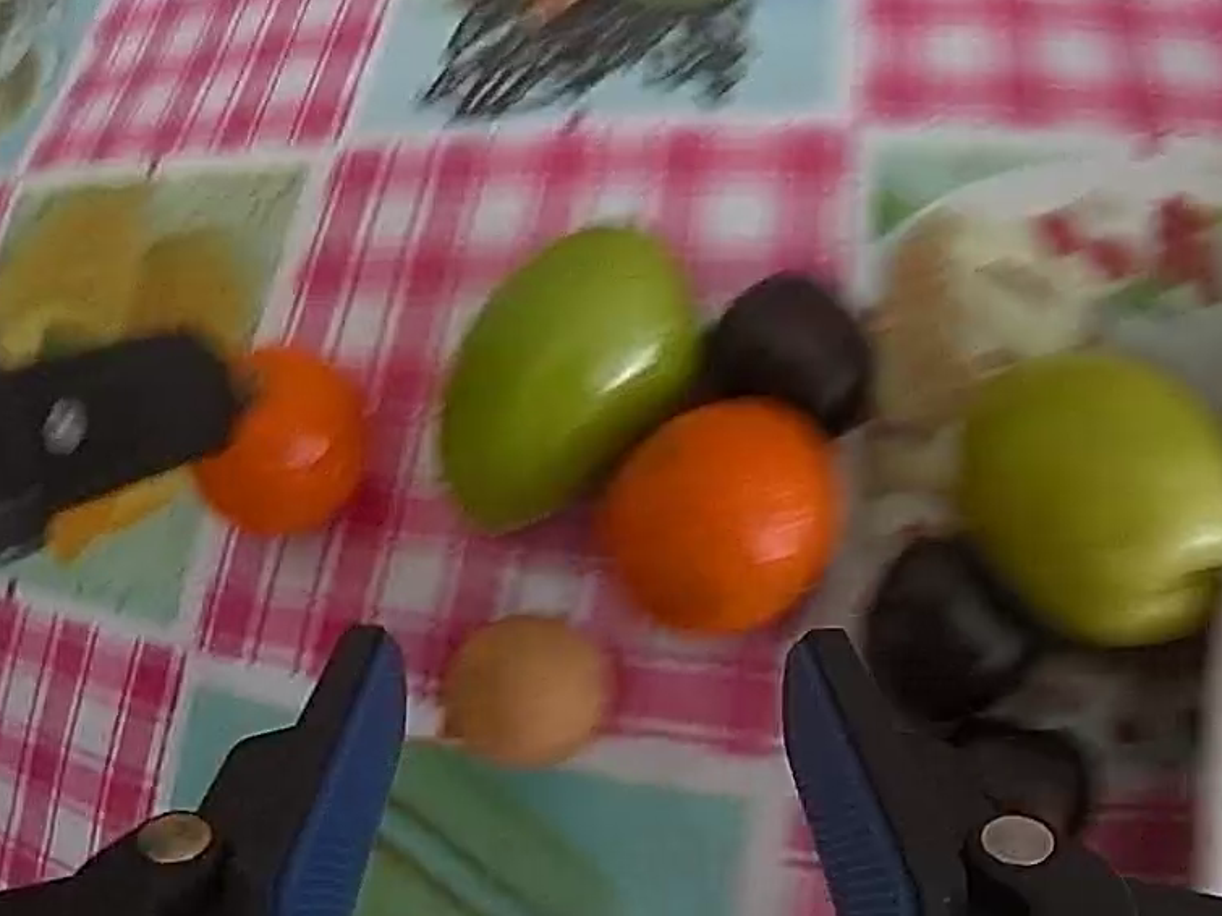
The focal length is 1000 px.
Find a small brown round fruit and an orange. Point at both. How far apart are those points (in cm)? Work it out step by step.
Small brown round fruit: at (525, 696), depth ≈ 14.9 cm
Orange: at (722, 513), depth ≈ 14.1 cm
Offset in the image plane ≈ 4.2 cm
Depth offset = 14.9 - 14.1 = 0.8 cm
Straight-line distance = sqrt(offset in the image plane^2 + depth offset^2) = sqrt(4.2^2 + 0.8^2) = 4.3 cm
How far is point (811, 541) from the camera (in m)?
0.142
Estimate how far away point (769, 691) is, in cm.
15.8
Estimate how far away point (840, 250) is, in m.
0.187
